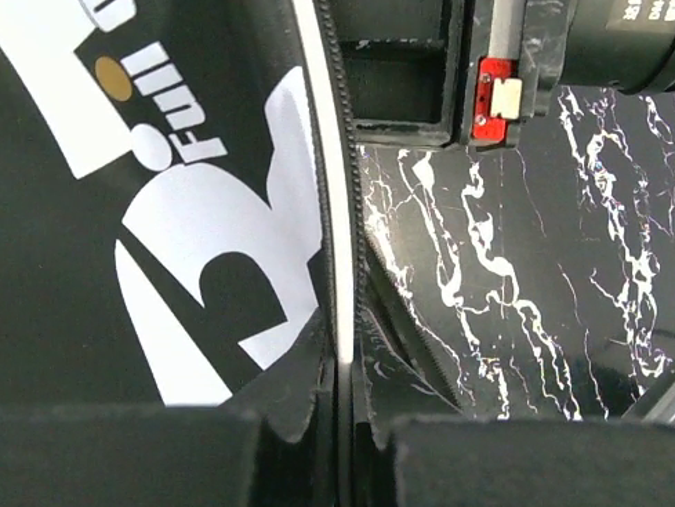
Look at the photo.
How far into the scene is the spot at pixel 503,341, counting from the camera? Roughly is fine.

14 inches

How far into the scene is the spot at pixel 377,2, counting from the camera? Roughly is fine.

6 inches

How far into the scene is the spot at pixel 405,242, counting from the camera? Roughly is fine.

13 inches

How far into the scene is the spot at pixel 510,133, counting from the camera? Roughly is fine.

5 inches

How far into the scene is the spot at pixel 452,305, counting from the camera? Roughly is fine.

13 inches

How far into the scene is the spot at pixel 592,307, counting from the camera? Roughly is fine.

16 inches

